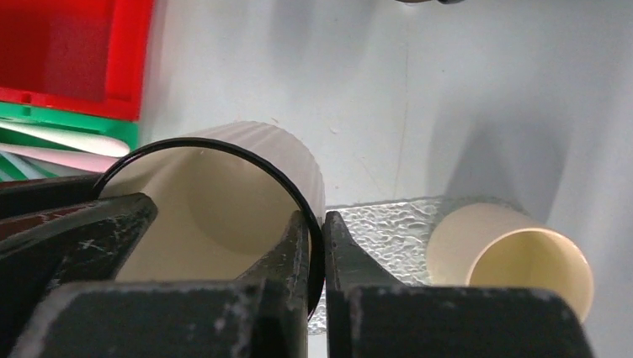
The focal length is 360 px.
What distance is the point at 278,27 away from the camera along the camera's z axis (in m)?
0.33

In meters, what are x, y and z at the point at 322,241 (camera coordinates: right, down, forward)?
(0.002, 0.019, 0.108)

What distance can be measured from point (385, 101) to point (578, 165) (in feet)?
0.61

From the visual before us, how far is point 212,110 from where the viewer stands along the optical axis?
33.7 cm

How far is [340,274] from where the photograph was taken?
0.08 m

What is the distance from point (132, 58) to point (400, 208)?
0.27 meters

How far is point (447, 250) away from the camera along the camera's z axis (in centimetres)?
28.7

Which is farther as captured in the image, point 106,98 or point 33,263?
point 106,98

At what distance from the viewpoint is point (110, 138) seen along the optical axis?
0.954 ft

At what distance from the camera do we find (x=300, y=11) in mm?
328

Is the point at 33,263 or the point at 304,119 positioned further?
the point at 304,119

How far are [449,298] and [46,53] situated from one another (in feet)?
1.39

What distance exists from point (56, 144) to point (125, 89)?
0.08 m

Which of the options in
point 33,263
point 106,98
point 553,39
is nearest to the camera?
point 33,263

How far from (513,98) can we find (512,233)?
143mm

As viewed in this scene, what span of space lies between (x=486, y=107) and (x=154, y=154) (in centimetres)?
29.4

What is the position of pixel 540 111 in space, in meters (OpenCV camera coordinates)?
(0.204, -0.062, 0.324)

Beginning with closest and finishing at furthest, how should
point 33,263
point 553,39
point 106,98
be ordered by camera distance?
1. point 33,263
2. point 106,98
3. point 553,39

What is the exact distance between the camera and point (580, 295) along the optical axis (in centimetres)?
25.3

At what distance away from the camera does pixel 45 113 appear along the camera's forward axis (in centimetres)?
26.6

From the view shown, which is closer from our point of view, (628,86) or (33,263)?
(33,263)

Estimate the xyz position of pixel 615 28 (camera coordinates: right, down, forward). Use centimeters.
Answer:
(26.7, -13.4, 31.7)

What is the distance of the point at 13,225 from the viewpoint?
0.316 ft
